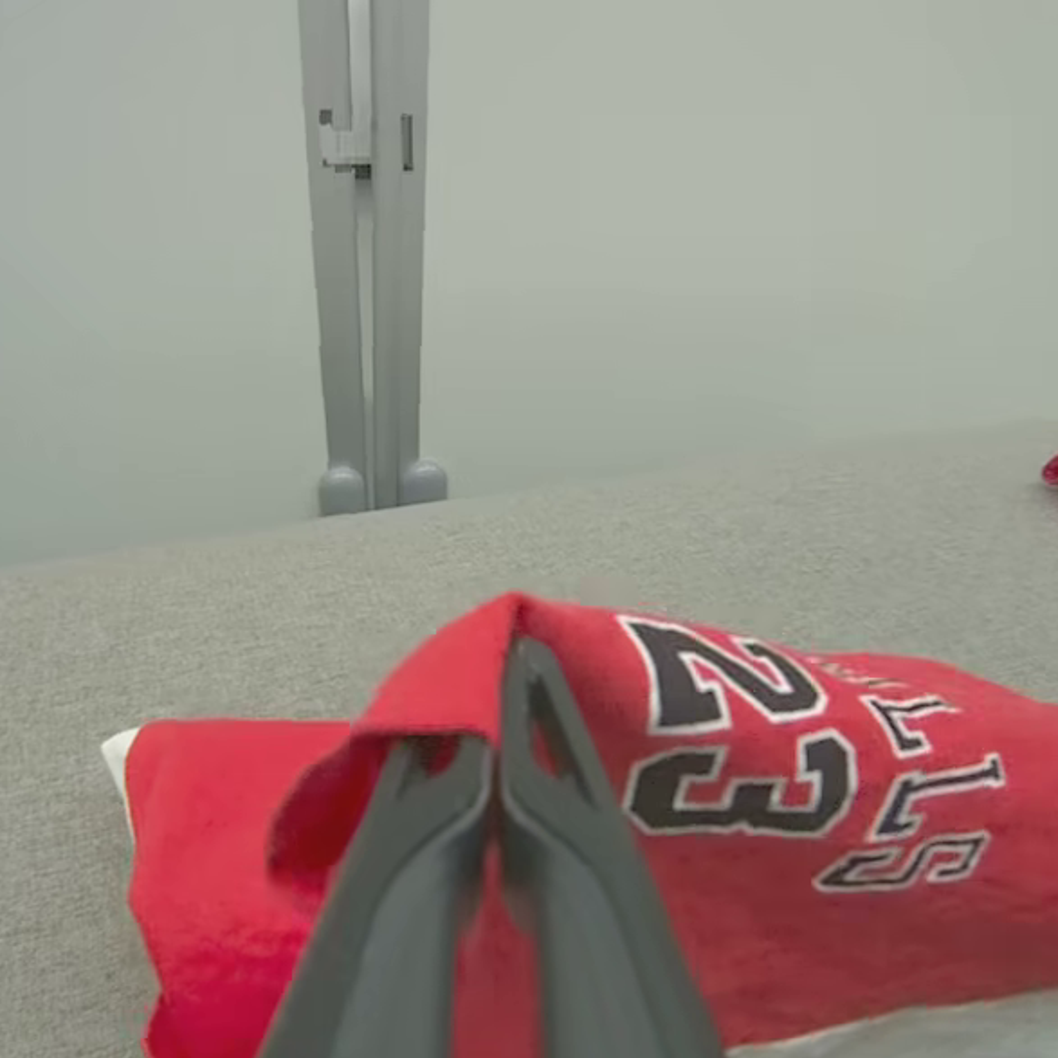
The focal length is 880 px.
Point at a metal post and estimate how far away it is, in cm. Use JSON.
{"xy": [372, 253], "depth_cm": 63.9}
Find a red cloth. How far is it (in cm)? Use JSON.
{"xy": [1024, 849], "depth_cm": 13.9}
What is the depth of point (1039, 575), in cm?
40.8
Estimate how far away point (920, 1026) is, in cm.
16.7
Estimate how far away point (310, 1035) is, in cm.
5.9
